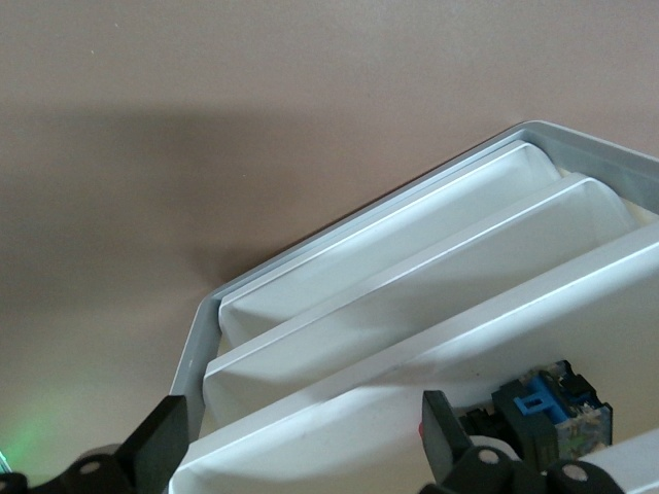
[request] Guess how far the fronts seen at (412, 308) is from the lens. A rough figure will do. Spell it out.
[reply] twenty-four centimetres
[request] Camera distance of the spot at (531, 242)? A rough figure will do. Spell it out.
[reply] twenty-two centimetres
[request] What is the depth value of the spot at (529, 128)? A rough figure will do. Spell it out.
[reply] twenty-seven centimetres
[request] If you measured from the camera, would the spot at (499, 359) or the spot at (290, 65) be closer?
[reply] the spot at (499, 359)
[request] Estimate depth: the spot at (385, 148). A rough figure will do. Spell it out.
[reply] twenty-eight centimetres
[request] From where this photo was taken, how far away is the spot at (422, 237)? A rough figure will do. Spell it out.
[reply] twenty-nine centimetres
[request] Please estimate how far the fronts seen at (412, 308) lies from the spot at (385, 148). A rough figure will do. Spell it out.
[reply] twelve centimetres
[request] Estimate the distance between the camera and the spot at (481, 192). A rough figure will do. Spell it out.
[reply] twenty-eight centimetres
